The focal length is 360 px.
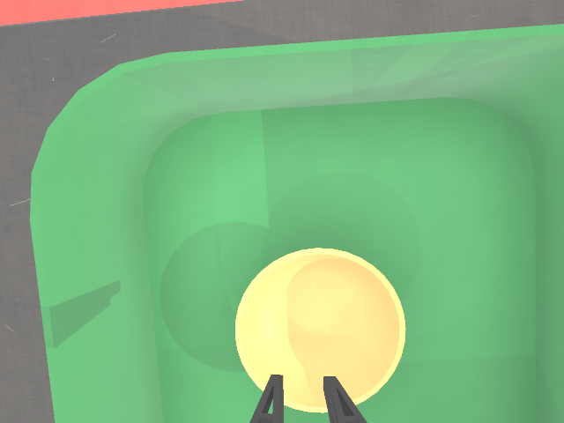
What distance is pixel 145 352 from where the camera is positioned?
0.200m

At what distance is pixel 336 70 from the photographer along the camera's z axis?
13.7 cm

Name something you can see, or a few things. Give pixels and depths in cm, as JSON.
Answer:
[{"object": "bowl", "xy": [320, 326], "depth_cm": 20.8}, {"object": "bin", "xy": [292, 174], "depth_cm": 20.4}]

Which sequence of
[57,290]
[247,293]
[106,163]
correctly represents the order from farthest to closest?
[247,293], [106,163], [57,290]

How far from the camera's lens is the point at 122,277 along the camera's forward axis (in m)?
0.178

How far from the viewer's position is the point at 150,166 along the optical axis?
0.205 metres

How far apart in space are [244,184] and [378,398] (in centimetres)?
15.2

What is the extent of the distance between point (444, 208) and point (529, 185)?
0.160 feet

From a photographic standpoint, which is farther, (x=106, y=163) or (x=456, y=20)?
(x=456, y=20)

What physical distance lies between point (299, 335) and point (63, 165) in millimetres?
149

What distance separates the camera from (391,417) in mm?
216

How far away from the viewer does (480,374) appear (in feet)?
0.697

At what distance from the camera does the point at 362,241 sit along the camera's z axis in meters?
0.207

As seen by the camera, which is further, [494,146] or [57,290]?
[494,146]

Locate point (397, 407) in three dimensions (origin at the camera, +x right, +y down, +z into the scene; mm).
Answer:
(69, 118, 215)

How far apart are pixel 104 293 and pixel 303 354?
0.114 m

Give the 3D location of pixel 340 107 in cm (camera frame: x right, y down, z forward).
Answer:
(3.3, -5.9, 20.1)

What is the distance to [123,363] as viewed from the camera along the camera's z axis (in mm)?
174
